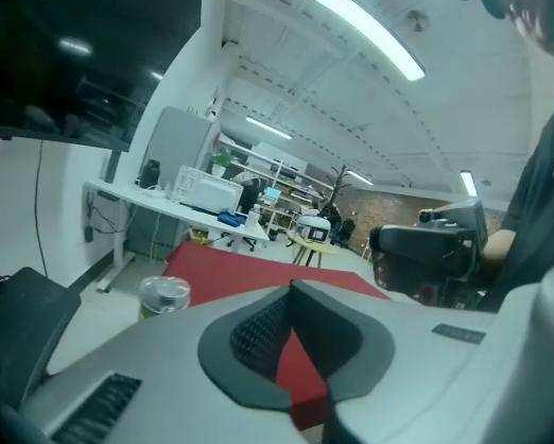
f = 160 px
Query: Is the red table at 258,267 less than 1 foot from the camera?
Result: Nope.
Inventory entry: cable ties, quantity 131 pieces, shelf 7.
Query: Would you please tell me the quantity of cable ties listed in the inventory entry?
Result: The entry lists 131 pieces.
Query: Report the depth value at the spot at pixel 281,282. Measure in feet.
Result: 2.2
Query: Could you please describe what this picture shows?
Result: It is a wide-angle view of an indoor workspace with a dark gripper in the foreground, a red surface beyond it, a white desk to the left, and long ceiling lights overhead.
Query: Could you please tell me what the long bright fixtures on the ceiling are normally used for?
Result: They are normally used to light the room.
